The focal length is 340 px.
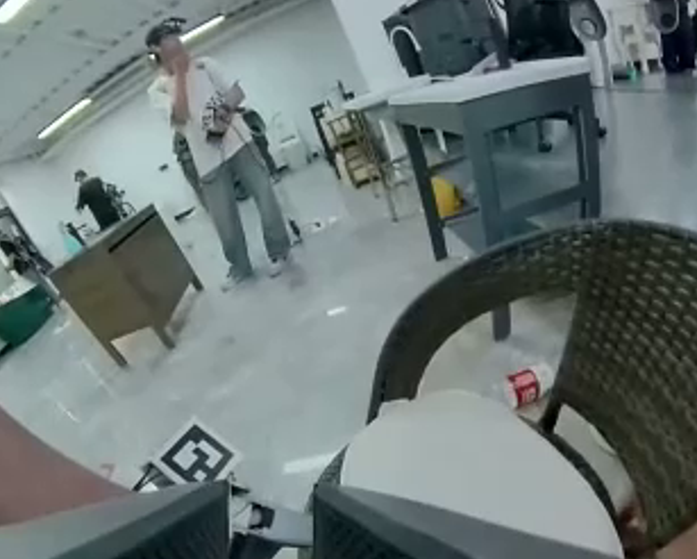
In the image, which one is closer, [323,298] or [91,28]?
[323,298]

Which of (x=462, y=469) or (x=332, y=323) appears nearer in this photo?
(x=462, y=469)

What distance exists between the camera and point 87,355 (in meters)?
2.252

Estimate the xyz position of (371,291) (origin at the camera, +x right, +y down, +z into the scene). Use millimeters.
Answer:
(113, 60, 1705)

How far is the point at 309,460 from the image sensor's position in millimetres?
969

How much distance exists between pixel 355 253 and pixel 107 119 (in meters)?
5.430

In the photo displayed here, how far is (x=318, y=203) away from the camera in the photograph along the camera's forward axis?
3.436 metres

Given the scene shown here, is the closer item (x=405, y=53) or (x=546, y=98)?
(x=546, y=98)

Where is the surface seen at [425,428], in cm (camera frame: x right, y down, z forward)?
(12.5, 22.5, 50.3)

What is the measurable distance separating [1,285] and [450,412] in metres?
6.621

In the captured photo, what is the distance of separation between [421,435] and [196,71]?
2.239 m

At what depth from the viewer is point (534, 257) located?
435mm

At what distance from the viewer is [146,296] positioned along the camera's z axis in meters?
1.768

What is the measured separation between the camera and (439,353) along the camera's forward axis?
3.940 feet

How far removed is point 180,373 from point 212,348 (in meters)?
0.218

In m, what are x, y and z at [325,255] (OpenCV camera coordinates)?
(-0.146, -0.159, 2.269)

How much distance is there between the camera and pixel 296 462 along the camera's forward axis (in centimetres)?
97.6

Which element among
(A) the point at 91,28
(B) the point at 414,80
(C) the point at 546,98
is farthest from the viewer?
(A) the point at 91,28

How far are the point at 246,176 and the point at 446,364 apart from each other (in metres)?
1.689

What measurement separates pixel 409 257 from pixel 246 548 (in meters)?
1.705

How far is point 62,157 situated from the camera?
482.1cm

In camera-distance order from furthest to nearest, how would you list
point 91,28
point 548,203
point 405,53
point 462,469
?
point 91,28, point 405,53, point 548,203, point 462,469

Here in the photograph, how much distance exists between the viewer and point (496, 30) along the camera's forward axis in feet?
3.316
